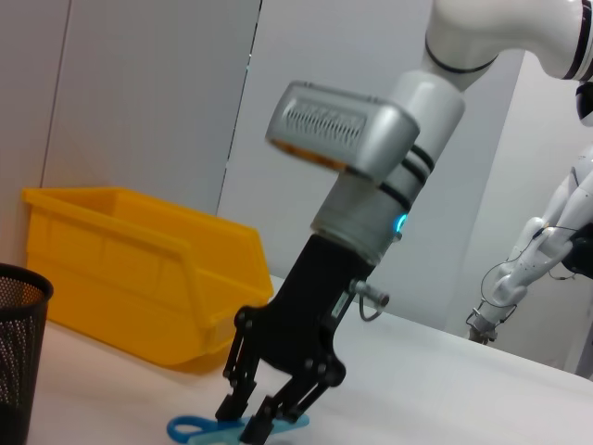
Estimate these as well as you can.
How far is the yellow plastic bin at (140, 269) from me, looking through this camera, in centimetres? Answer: 49.2
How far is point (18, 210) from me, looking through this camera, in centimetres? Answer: 53.2
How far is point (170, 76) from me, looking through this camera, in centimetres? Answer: 70.9
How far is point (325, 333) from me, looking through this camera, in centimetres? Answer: 38.2
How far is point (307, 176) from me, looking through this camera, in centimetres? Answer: 89.2
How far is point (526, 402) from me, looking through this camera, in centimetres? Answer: 62.4
